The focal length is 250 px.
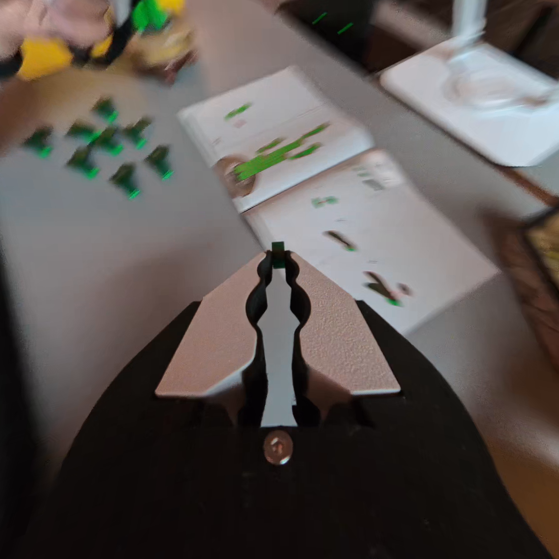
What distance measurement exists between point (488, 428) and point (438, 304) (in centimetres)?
9.8

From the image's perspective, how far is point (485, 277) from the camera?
0.232 metres

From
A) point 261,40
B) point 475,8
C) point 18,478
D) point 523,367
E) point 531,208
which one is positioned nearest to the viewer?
point 18,478

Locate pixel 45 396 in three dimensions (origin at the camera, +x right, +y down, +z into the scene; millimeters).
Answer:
(-194, 97, 210)

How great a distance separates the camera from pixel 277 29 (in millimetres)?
402

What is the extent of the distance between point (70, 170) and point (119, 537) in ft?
1.281

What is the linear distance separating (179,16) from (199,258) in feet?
1.124

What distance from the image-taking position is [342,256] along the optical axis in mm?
247

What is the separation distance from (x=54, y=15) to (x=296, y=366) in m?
0.267

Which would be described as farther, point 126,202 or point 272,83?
point 272,83

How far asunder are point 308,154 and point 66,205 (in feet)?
0.935

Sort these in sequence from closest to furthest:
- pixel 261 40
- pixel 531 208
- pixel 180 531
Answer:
pixel 180 531 → pixel 531 208 → pixel 261 40

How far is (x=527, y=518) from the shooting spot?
168 millimetres

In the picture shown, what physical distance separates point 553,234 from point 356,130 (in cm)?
21.6

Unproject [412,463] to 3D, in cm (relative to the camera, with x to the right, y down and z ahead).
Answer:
(2.6, 3.5, 4.8)

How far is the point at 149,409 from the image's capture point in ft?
0.203

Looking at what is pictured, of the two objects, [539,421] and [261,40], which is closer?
[539,421]

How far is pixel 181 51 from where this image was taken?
32.7 centimetres

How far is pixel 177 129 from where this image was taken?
0.323m

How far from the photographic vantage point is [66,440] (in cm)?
19.8

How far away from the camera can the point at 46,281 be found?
0.250 meters

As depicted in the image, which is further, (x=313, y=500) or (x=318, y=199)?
(x=318, y=199)

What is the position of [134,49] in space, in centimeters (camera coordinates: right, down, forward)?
(-18.5, -29.5, 31.3)
